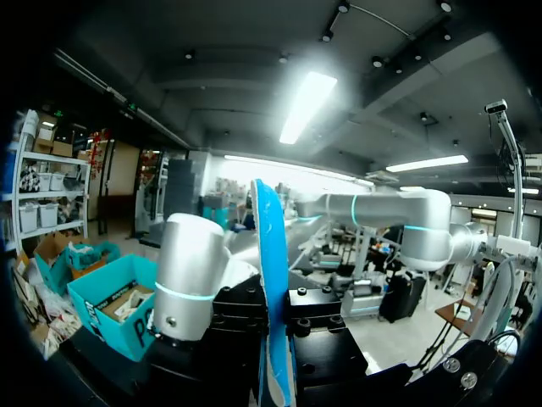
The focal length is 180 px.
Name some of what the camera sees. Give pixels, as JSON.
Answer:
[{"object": "insole", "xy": [271, 288]}]

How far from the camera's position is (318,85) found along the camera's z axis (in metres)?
1.507

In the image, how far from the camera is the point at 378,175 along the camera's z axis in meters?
4.175

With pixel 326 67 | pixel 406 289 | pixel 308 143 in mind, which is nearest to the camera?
pixel 406 289

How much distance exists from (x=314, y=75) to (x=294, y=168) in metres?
3.656

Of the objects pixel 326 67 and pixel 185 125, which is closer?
pixel 326 67

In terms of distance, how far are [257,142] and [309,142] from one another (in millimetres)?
1465

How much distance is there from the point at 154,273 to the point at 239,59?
252.2 cm

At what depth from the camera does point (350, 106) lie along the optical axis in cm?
207.7

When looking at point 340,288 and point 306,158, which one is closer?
point 340,288

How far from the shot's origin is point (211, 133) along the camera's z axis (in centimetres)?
465.7

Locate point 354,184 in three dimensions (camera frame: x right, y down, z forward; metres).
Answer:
(2.346, -0.719, 4.996)

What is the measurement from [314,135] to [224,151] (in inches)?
97.90

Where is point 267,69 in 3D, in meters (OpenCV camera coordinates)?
(-0.126, -1.936, 1.959)

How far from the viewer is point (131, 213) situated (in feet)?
10.819

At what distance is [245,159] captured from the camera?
4990mm

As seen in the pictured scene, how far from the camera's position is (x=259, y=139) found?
4.644 m

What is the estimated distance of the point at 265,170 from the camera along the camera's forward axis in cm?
503.8
